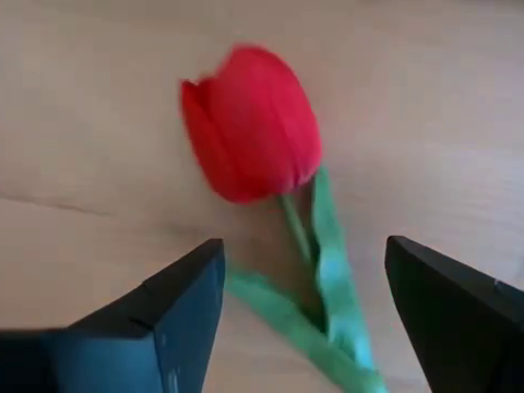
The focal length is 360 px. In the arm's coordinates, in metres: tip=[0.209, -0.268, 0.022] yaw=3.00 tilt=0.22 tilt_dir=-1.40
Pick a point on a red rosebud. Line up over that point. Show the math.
Red rosebud: at (250, 123)
Going straight down, the gripper lands at: (299, 235)
Offset right in the image ≈ -0.015 m
Offset up in the image ≈ 0.039 m
Image right, in the arm's axes = (cos(yaw), sin(yaw)) = (cos(3.00), sin(3.00)) = (-0.990, 0.141)
Image up, in the arm's axes = (-sin(yaw), cos(yaw)) = (-0.141, -0.990)
Move = offset right × image right + offset up × image up = -0.015 × (-0.990, 0.141) + 0.039 × (-0.141, -0.990) = (0.009, -0.041) m
Goal = tip + move = (0.209, -0.268) + (0.009, -0.041) = (0.218, -0.309) m
Distance to move = √(0.009² + (-0.041)²) = 0.042 m
Lined up before the move (within 0.02 m)? 0.042 ≥ 0.02, so no
